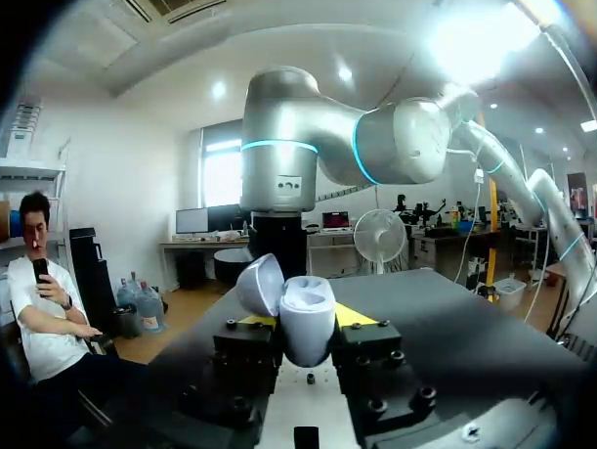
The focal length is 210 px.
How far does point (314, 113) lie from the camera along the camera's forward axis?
0.209m

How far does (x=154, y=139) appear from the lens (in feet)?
7.362

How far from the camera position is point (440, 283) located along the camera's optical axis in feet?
1.578

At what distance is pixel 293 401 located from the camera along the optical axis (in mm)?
172

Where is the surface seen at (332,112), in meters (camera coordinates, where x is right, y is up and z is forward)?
(0.038, 0.129, 0.211)

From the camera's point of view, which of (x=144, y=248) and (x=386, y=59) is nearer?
(x=386, y=59)

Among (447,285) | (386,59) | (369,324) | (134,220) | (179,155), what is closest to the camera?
(369,324)

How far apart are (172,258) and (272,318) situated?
322.7cm

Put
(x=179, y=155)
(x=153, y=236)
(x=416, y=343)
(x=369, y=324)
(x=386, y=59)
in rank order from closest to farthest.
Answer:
(x=369, y=324)
(x=416, y=343)
(x=386, y=59)
(x=153, y=236)
(x=179, y=155)

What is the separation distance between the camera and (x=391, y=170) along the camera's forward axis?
0.207 metres

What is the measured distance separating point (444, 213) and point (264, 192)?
297.6cm

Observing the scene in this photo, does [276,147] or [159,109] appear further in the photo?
[159,109]

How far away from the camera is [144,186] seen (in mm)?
2138

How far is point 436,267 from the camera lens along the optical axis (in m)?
1.252

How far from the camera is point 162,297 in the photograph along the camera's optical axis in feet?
7.341

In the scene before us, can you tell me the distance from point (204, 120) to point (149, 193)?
138.7cm

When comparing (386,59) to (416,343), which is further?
(386,59)

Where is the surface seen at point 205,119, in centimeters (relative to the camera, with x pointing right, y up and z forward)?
(-145.4, 162.0, 266.7)

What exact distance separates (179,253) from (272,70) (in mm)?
3237

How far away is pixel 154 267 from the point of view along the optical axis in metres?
2.273

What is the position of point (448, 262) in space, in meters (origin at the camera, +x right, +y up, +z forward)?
(1.131, -0.286, 1.229)

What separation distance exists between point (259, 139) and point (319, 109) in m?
0.078

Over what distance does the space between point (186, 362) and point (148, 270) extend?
2642 mm
